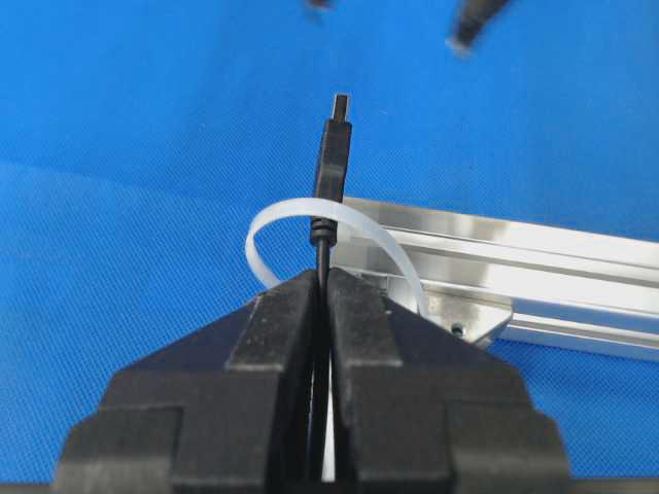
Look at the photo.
Operator: Give me the depth of the spot at (143,427). In cm, please.
Robot: 7.9 cm
Operator: Give me the depth of the spot at (623,215). In cm, please.
Robot: 23.4 cm
Operator: Give me the depth of the spot at (578,265). In cm, please.
Robot: 19.4 cm
